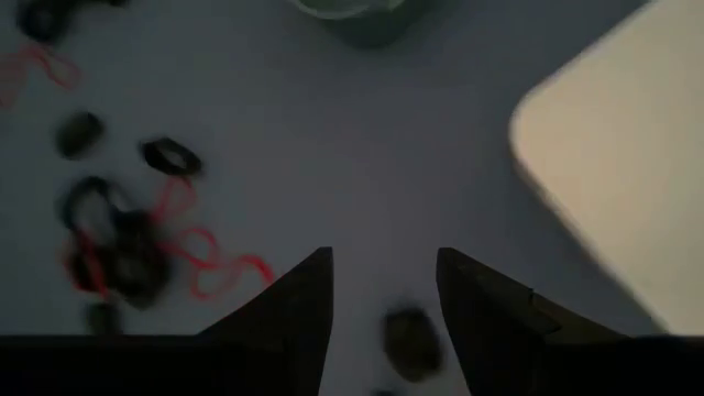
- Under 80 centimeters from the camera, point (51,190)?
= Yes
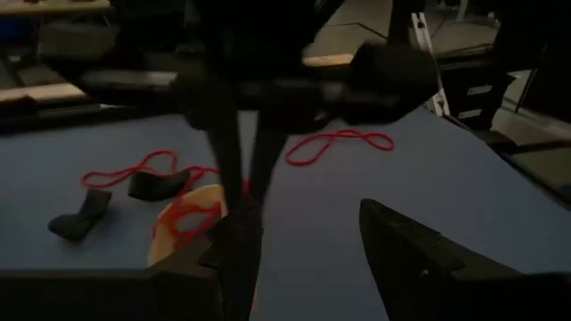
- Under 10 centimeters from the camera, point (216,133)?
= No
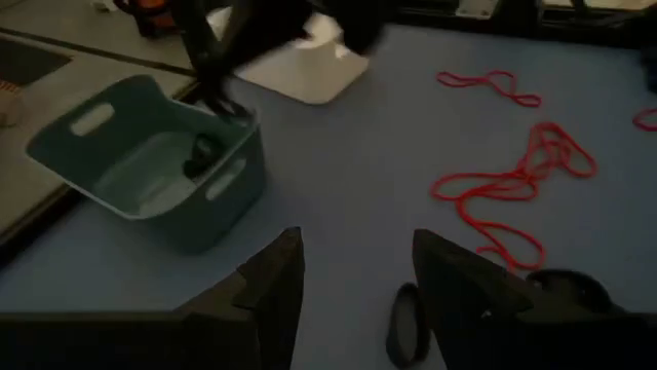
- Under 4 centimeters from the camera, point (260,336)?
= No
